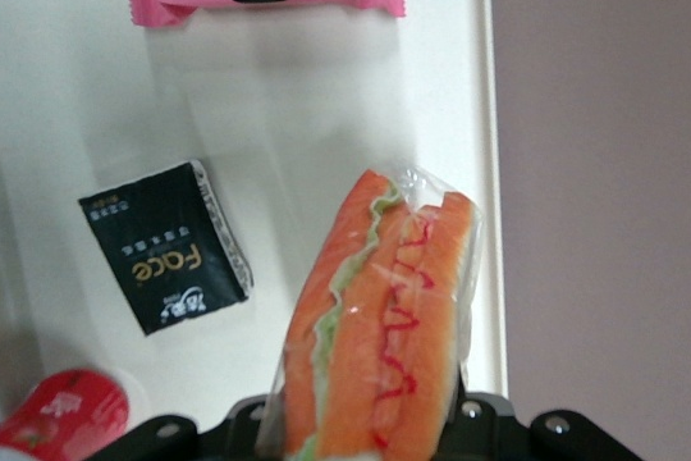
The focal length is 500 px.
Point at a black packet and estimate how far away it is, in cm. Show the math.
Pixel: (179, 265)
Endpoints: (139, 180), (201, 315)
Size in pixels = √((201 − 139)² + (315 − 180)²) = 149 px
Real size ≈ 6.9 cm
Depth = focal length × real size ÷ size in pixels = 500 × 6.9 ÷ 149 = 23.2 cm
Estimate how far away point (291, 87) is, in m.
0.251
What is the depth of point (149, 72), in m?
0.241
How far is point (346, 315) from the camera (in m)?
0.131
